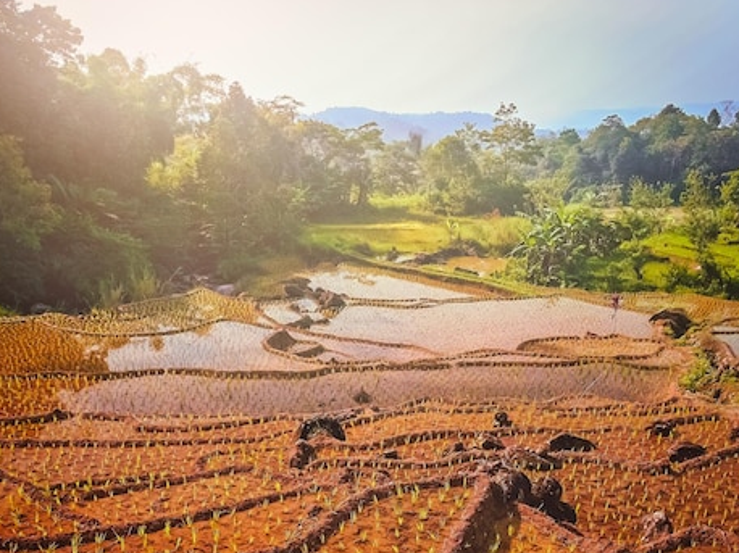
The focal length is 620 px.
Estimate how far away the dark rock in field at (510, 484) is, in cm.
485.2
